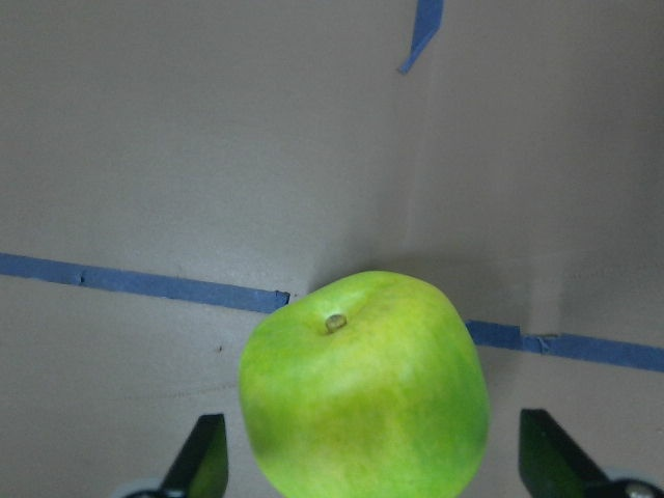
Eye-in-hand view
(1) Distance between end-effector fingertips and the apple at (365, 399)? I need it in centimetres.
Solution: 3.9 centimetres.
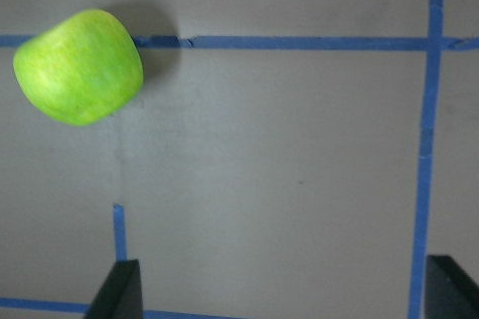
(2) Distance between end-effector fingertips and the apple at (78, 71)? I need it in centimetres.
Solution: 19.5 centimetres.
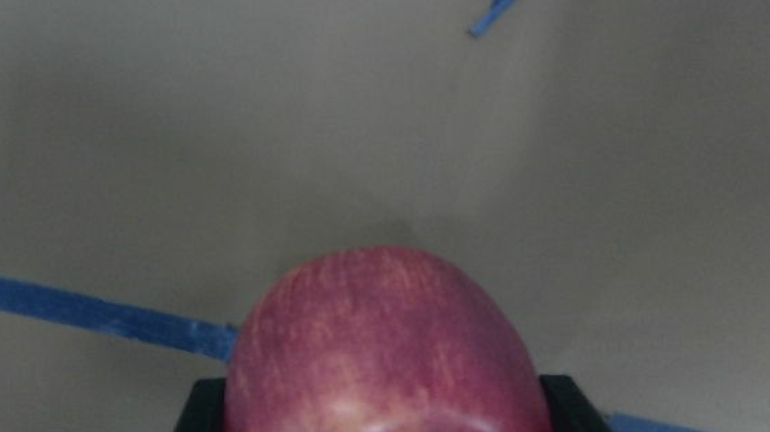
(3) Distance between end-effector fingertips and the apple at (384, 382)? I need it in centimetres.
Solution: 4.0 centimetres.
